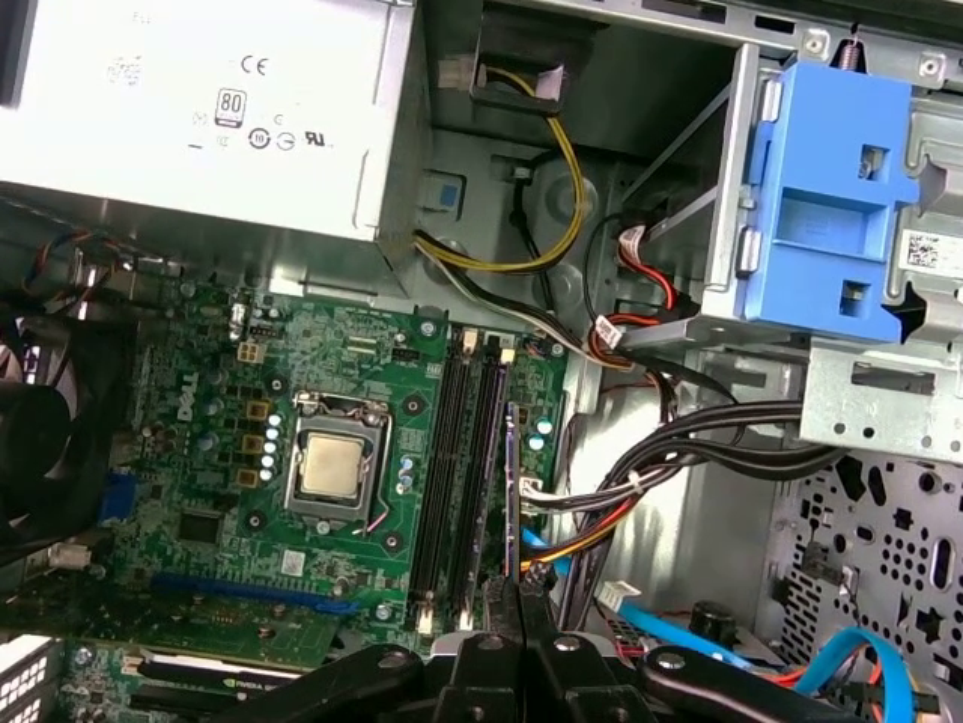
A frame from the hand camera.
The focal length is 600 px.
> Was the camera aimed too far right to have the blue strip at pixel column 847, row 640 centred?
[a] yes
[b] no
[b] no
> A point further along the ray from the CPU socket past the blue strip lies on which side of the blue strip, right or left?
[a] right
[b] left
[a] right
